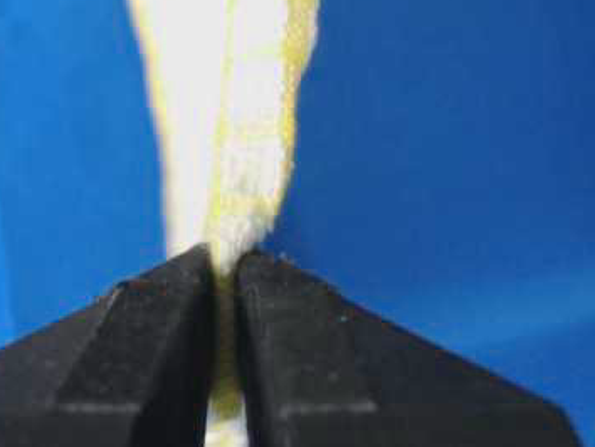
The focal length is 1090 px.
Tell me how far into the scene point (568, 394) sits, measured from the camera. 29.3 cm.
Is the gap between the camera and point (56, 86) smaller than 10 cm? (Y/N) N.
camera to point (153, 136) distance pls 32.8 cm.
depth of point (498, 108) 32.0 cm.
Depth to point (370, 29), please. 33.3 cm.
How far does point (513, 283) lie from the point of view of this shot? 30.4 cm.
